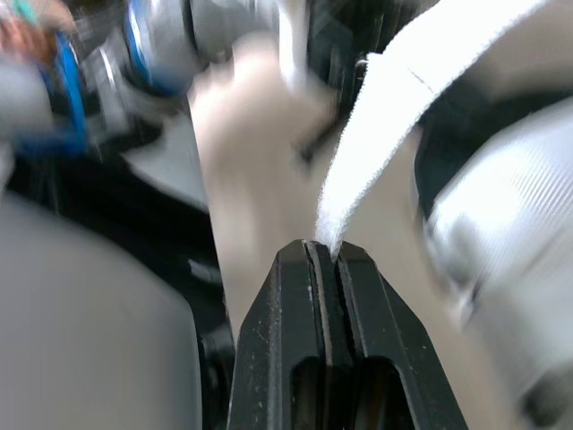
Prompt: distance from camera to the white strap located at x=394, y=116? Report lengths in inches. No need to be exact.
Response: 3 inches

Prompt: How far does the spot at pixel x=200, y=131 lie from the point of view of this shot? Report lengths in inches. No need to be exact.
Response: 15 inches

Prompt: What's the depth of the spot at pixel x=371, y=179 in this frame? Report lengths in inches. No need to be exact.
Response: 3 inches

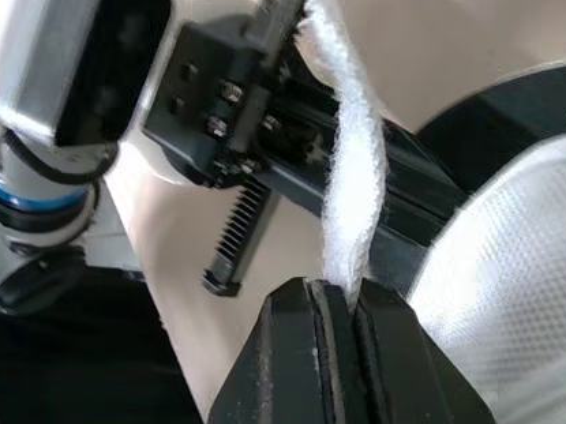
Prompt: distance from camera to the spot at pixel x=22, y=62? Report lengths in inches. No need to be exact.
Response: 4 inches

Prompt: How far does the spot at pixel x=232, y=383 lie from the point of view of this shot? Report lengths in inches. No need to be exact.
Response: 3 inches

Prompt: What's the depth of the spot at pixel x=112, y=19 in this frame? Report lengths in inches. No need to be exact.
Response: 5 inches

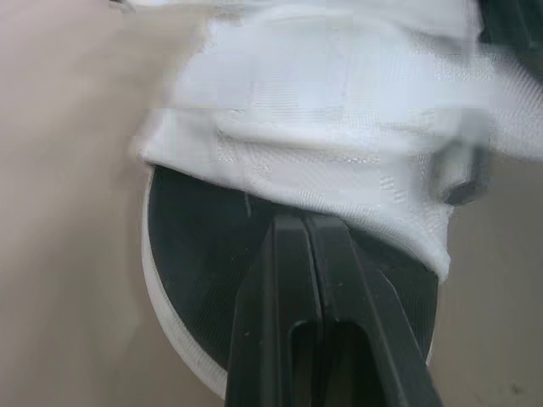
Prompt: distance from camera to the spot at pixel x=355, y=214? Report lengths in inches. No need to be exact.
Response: 4 inches

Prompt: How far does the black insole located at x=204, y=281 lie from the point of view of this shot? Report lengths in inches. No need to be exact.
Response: 4 inches

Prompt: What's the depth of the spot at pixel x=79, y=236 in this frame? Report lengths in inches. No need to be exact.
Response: 5 inches

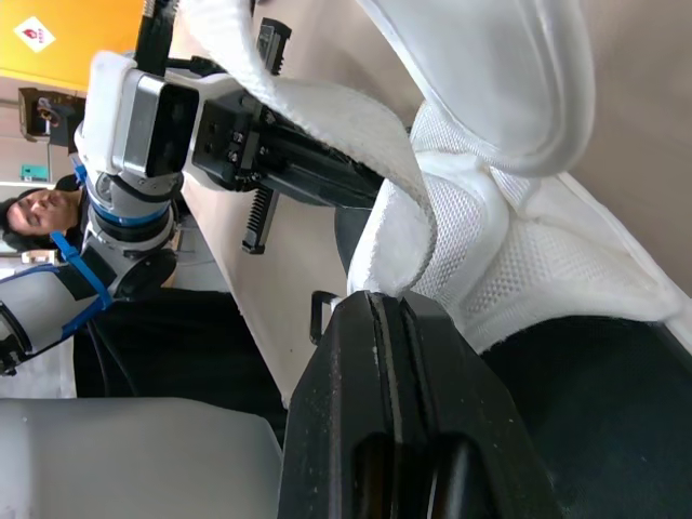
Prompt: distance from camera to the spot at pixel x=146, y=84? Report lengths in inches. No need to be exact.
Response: 7 inches

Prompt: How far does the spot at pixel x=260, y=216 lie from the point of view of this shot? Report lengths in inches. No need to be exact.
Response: 9 inches

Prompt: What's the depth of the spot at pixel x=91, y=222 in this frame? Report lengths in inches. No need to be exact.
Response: 13 inches

